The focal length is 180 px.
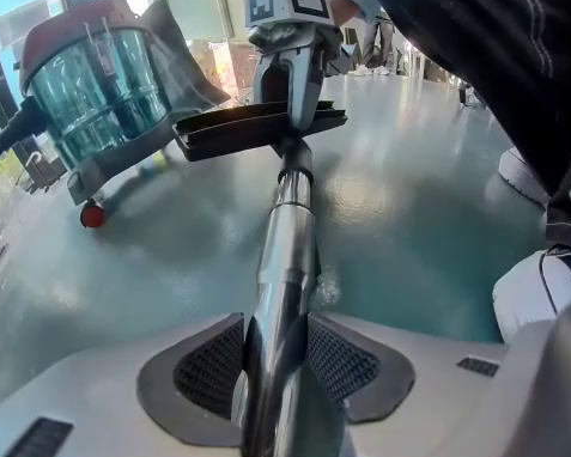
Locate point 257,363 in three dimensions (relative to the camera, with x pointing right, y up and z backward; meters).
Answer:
(-0.013, -0.068, -0.078)

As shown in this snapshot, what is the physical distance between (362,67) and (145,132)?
1694 mm

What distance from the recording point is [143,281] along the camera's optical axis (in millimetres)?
155

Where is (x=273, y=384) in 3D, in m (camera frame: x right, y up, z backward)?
(-0.004, -0.074, -0.070)

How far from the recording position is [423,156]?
0.887ft

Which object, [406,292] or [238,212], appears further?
[238,212]

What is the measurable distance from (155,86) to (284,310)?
47.3 cm

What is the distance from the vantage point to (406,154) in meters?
0.274

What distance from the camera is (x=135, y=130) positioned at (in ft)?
0.838

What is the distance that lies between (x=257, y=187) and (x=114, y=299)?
0.226 m

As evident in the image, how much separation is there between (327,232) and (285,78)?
22.4cm

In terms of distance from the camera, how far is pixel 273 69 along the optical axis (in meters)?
0.199

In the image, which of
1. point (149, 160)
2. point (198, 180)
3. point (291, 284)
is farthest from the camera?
point (149, 160)

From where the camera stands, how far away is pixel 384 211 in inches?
7.60

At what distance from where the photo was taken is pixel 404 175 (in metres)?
0.235

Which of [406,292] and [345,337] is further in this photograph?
[406,292]

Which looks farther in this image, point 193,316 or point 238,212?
point 238,212

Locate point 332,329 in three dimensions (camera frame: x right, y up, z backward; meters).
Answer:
(0.022, -0.047, -0.077)

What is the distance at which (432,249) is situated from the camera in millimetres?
151

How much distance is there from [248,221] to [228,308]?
9.7 cm

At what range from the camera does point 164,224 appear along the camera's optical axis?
0.700 feet

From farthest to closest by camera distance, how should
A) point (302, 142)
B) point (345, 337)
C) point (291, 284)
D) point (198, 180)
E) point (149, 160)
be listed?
point (149, 160) > point (198, 180) > point (302, 142) > point (291, 284) > point (345, 337)

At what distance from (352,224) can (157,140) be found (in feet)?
1.231
